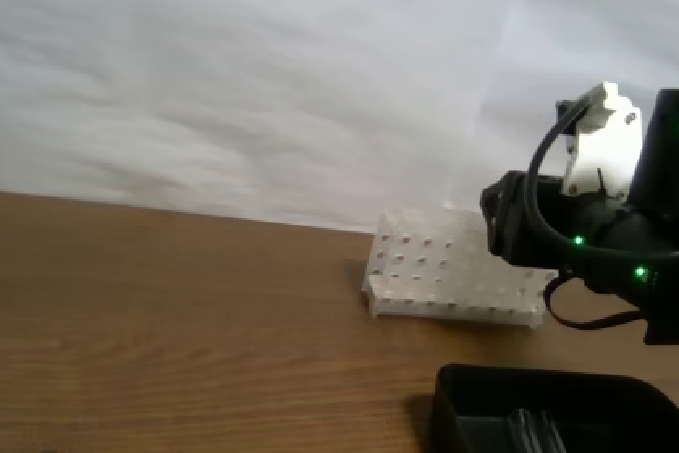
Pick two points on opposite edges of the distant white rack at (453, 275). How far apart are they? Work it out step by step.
Real size ≈ 10.6 cm
Opposite edges: (455, 319), (463, 210)
Apparent size = √((463 - 455)² + (319 - 210)²) = 109 px
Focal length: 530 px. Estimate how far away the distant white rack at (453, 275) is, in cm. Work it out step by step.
Depth = focal length · real size / apparent size = 530 · 10.6 / 109 = 51.5 cm
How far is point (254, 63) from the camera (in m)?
0.54
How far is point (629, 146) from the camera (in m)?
0.36
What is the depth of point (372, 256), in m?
0.49
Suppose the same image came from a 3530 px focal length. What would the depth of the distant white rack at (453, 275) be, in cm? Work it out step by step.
Depth = focal length · real size / apparent size = 3530 · 10.6 / 109 = 343.3 cm
